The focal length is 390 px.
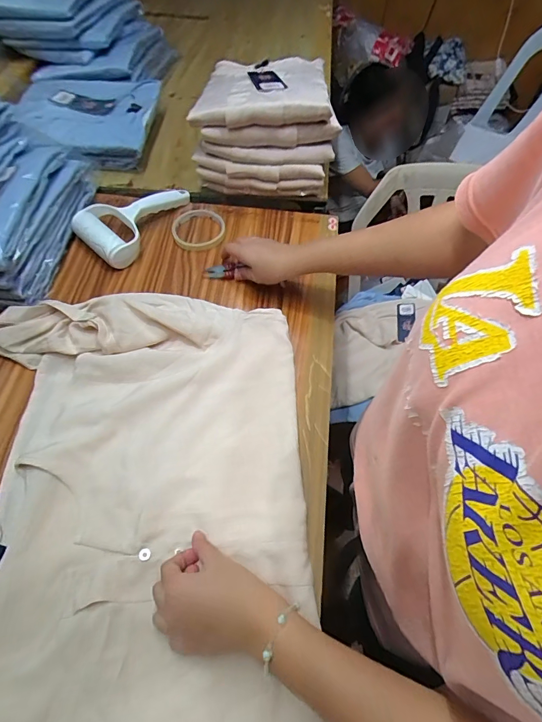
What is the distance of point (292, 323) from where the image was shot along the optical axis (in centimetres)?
56.3

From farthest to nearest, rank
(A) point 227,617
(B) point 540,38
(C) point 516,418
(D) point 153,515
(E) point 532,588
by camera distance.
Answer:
(B) point 540,38 → (D) point 153,515 → (A) point 227,617 → (C) point 516,418 → (E) point 532,588

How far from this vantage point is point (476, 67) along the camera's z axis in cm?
177.0

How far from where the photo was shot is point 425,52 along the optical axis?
1.690 meters

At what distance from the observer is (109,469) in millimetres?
444

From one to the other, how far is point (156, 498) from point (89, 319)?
244mm

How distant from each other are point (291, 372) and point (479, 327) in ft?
1.071

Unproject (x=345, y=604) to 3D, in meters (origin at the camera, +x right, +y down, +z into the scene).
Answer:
(0.216, 0.709, 1.129)

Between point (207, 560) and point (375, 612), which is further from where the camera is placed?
point (375, 612)

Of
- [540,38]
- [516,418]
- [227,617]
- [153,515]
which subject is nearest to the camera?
[516,418]

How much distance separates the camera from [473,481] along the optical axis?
17.8cm

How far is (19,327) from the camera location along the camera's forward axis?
49.5 cm

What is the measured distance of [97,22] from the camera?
0.755 metres

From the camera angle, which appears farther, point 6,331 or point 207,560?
point 6,331

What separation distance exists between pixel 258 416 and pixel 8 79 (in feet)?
2.795

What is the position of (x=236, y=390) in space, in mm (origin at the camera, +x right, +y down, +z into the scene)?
(-44, 39, 499)

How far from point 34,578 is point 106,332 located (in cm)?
28.4

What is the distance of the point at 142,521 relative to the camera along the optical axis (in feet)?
1.367

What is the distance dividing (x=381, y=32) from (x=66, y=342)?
6.097 feet

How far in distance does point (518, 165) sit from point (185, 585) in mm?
418

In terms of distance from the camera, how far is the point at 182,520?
1.375 feet

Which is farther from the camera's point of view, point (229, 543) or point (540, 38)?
point (540, 38)

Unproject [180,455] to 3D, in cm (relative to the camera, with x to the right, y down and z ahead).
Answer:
(-10.5, 11.0, 45.1)
